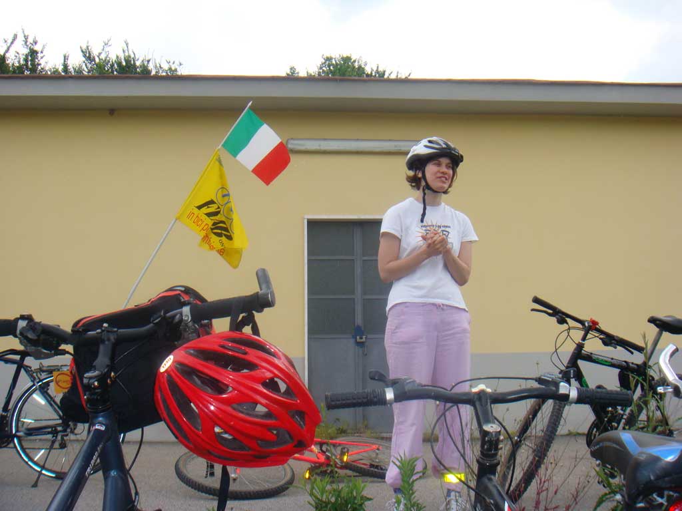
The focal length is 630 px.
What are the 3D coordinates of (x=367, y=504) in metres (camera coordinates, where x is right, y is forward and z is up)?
(0.16, 3.79, -1.50)

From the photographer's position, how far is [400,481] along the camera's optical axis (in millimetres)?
2760

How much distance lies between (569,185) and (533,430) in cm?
353

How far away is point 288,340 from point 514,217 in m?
2.52

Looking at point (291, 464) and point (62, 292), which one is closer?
point (291, 464)

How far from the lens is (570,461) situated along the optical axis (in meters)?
4.40

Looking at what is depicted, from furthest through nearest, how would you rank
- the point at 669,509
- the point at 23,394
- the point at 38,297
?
the point at 38,297, the point at 23,394, the point at 669,509

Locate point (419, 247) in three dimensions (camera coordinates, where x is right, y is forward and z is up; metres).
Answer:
(0.39, 3.07, 0.04)

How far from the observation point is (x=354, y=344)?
611 centimetres

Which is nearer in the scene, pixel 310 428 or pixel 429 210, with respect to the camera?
pixel 310 428

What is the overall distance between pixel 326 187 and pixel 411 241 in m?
3.14

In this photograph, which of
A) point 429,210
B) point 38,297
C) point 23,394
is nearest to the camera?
point 429,210

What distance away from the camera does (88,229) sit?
5957 millimetres

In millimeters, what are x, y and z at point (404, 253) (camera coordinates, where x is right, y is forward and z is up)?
(314, 3105, 12)

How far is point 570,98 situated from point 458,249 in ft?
11.7

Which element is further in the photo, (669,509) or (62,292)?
(62,292)

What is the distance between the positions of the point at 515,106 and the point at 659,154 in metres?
1.61

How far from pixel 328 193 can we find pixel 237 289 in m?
1.28

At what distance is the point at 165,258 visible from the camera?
5.93 m

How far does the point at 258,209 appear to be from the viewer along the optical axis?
6.04 meters

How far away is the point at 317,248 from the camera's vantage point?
20.3ft

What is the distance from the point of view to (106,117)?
6.07 m

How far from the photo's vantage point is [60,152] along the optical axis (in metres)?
6.01
